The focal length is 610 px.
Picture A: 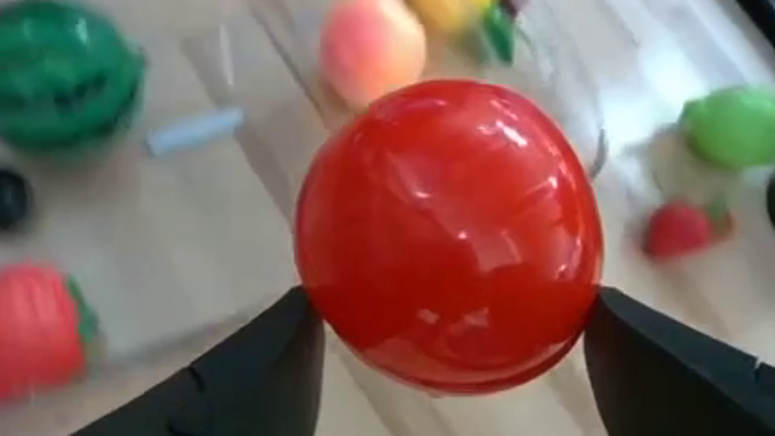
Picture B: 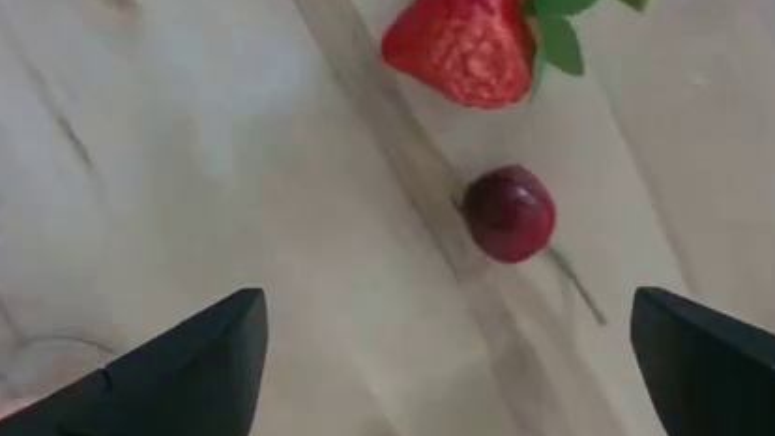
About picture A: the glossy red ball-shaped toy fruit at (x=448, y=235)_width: 4.9cm
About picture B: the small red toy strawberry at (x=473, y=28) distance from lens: 12.0cm
